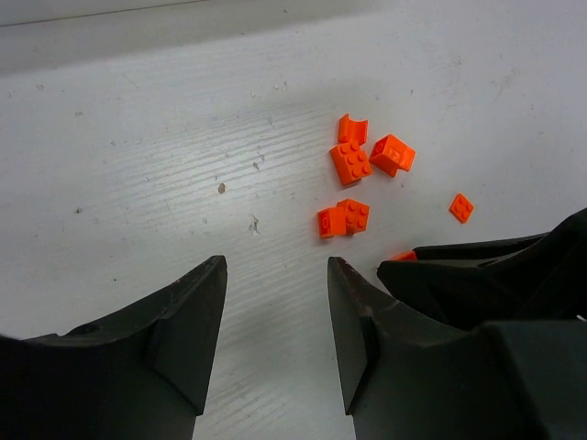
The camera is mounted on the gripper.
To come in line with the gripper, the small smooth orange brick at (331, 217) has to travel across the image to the left.
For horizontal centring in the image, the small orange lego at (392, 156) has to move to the left.
